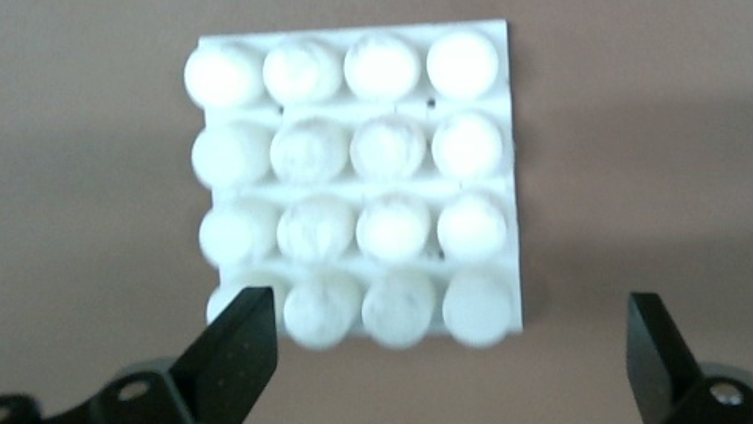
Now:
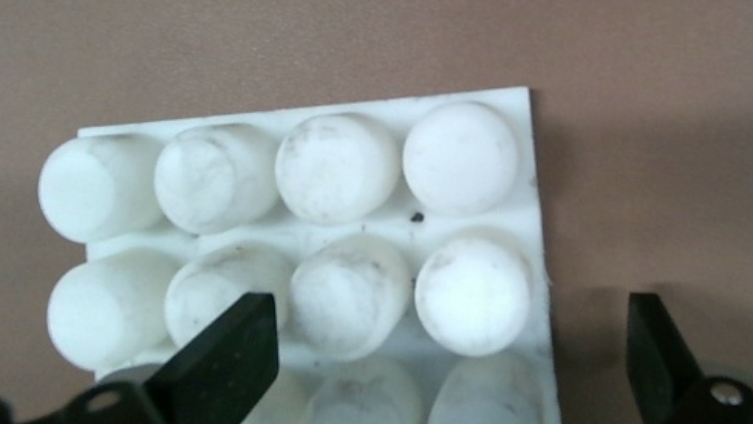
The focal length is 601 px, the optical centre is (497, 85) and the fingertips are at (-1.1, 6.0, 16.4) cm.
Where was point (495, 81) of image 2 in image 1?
[484, 15]
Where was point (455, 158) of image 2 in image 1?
[459, 65]
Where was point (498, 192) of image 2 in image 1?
[485, 88]
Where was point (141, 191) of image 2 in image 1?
[253, 79]
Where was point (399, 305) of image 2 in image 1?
[421, 155]
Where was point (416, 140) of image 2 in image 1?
[435, 52]
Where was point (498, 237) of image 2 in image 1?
[484, 113]
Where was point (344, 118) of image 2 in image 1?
[387, 36]
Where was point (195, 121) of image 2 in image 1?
[282, 35]
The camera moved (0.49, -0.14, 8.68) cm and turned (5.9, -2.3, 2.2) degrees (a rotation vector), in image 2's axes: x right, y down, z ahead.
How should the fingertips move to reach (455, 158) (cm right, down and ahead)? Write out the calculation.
Match in image 1: (459, 65)
Lens distortion: small
Corrected for the turn = (459, 65) rotated by (-5.9, 2.3, -2.2) degrees = (484, 128)
Shift in y = 128 - 158 = -30 px
Pixels from centre = 128 - 85 = 43 px
Depth = (focal length * move down - pixels from centre * move ahead) / shift = (601 * (-0.14) - 43 * 8.68) / (-30) = (-84.14 - 373.24) / (-30) = -457.38 / (-30) = 15.2 cm
Right of the camera = (x - centre x) * depth / focal length = (455 - 497) * 15.2 / 601 = -1.1 cm
Down from the camera = (y - centre y) * depth / focal length = (158 - 85) * 15.2 / 601 = 1.8 cm
Offset = (right, down, depth) - fingertips = (-1.1, 1.8, 15.2) - (-1.1, 6.0, 16.4) = (0.0, -4.2, -1.2) cm
Between the fingers? no
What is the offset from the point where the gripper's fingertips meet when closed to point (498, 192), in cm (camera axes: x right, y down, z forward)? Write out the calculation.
Match in image 1: (485, 88)
Lens distortion: small
Corrected for the turn = (485, 88) rotated by (-5.9, 2.3, -2.2) degrees = (510, 150)
Shift in y = 150 - 192 = -42 px
Pixels from centre = 150 - 85 = 65 px
Depth = (focal length * move down - pixels from centre * move ahead) / shift = (601 * (-0.14) - 65 * 8.68) / (-42) = (-84.14 - 564.2) / (-42) = -648.34 / (-42) = 15.4 cm
Right of the camera = (x - centre x) * depth / focal length = (498 - 497) * 15.4 / 601 = 0.0 cm
Down from the camera = (y - centre y) * depth / focal length = (192 - 85) * 15.4 / 601 = 2.7 cm
Offset = (right, down, depth) - fingertips = (0.0, 2.7, 15.4) - (-1.1, 6.0, 16.4) = (1.1, -3.3, -1.0) cm
Between the fingers? no
